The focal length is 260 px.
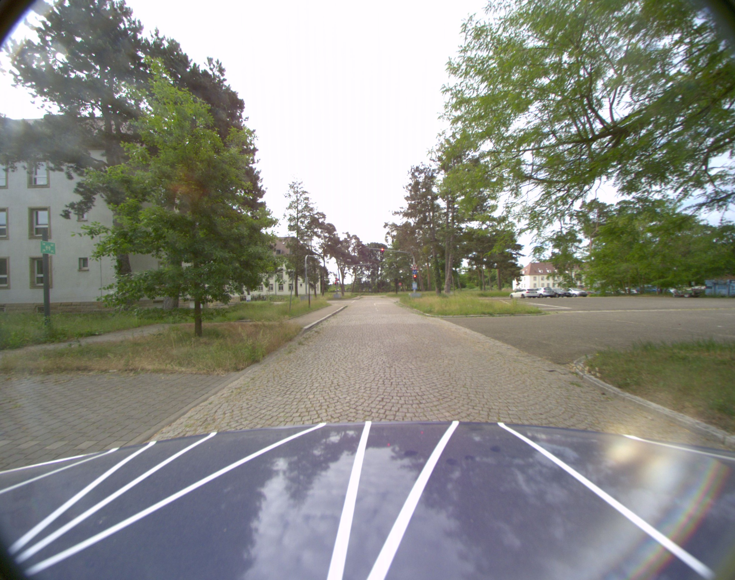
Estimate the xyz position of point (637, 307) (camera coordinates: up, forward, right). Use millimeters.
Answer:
(-1042, 18959, 19754)

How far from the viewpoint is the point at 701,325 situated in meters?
10.5

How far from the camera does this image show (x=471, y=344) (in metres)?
8.14

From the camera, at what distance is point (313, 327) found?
37.5 feet

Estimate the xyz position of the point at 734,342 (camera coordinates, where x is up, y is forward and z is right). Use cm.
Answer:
(-147, 764, 1083)

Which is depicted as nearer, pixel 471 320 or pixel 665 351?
pixel 665 351

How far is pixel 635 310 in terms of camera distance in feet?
56.6

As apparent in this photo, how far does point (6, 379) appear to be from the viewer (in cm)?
512

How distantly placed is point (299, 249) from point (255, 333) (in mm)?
41528

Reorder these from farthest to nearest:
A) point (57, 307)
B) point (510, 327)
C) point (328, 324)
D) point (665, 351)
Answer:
point (57, 307) > point (328, 324) > point (510, 327) > point (665, 351)

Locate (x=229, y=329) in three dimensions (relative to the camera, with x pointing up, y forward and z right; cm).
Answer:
(-142, 1000, -539)

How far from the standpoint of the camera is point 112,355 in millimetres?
6262

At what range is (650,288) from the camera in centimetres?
3041

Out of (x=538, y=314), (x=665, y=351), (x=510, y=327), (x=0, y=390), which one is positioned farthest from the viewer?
(x=538, y=314)

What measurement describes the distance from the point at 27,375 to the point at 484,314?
16697 mm

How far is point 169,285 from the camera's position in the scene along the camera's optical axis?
6597mm

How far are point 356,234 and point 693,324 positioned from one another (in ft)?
237

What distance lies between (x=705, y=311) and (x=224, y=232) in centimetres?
2728

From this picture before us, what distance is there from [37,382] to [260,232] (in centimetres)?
569

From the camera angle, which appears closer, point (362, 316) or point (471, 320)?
point (471, 320)

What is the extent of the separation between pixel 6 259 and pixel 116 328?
16957 mm

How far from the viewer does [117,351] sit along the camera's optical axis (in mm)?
7002

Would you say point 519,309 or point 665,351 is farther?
point 519,309
